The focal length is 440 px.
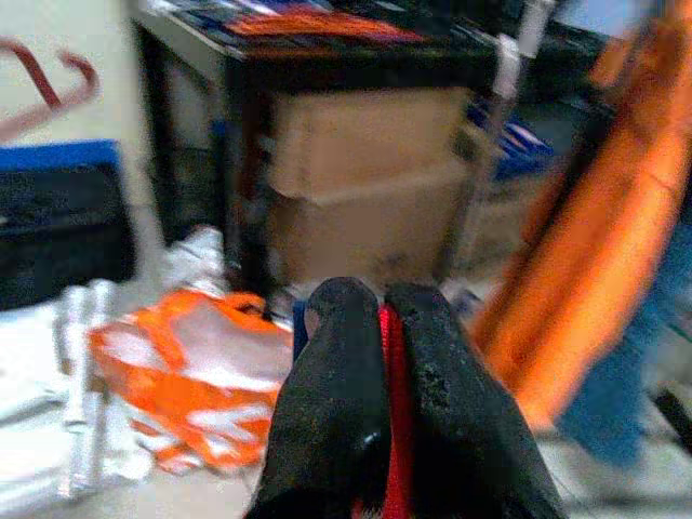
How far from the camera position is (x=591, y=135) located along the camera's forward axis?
442mm

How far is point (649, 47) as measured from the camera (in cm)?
38.2

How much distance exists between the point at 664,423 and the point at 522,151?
692 mm

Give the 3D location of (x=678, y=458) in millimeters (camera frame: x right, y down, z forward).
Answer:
(696, 425, 902)

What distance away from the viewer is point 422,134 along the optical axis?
3.221ft

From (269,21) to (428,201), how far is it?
1.665ft

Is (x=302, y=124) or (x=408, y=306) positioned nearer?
(x=408, y=306)

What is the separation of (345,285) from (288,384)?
27 mm

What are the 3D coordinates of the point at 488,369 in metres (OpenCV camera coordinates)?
(0.023, 0.018, 0.068)

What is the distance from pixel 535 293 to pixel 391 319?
1.291 ft

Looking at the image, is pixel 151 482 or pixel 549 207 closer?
pixel 549 207

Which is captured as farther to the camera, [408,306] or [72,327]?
[72,327]

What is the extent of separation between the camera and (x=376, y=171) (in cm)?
96.5

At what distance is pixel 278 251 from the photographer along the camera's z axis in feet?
3.189

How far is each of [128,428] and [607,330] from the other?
85.3cm

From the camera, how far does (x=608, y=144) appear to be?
0.427 m

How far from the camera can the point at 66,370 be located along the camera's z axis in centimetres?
87.6

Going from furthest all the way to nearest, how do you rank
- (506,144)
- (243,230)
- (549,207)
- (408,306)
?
(506,144) → (243,230) → (549,207) → (408,306)

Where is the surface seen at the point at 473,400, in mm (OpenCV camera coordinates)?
(18, 20, 60)

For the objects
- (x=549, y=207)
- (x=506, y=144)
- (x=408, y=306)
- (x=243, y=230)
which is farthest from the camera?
(x=506, y=144)

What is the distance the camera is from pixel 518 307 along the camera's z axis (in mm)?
457

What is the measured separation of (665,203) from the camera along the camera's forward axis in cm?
30.9

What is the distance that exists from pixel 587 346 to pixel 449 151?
0.783 metres
